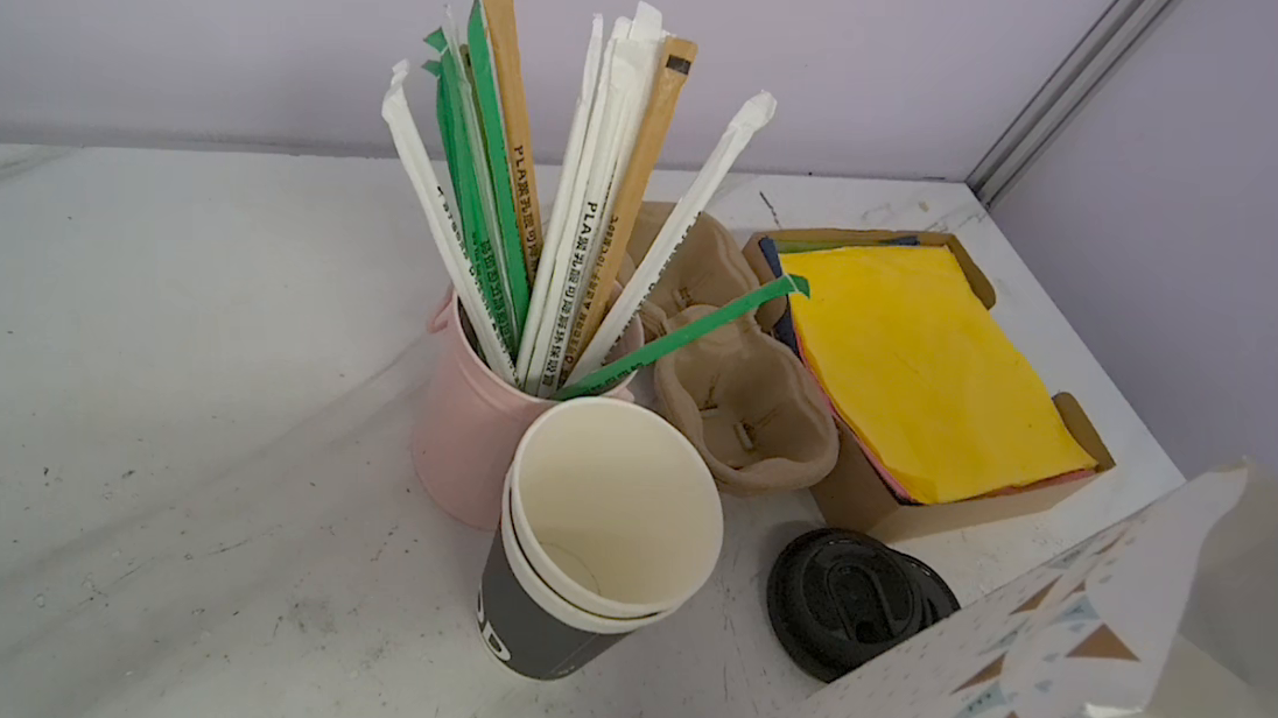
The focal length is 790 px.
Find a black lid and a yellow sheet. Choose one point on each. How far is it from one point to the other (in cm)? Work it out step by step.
Black lid: pixel (857, 595), depth ≈ 44.2 cm
Yellow sheet: pixel (942, 400), depth ≈ 52.6 cm
Gap across the image ≈ 13.7 cm
Depth gap = 52.6 - 44.2 = 8.4 cm
Straight-line distance = √(gap across the image² + depth gap²) = √(13.7² + 8.4²) = 16.1 cm
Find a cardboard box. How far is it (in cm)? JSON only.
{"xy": [857, 501], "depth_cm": 47.8}
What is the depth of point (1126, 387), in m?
0.747
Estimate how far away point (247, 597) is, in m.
0.371
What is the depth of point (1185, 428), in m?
0.706
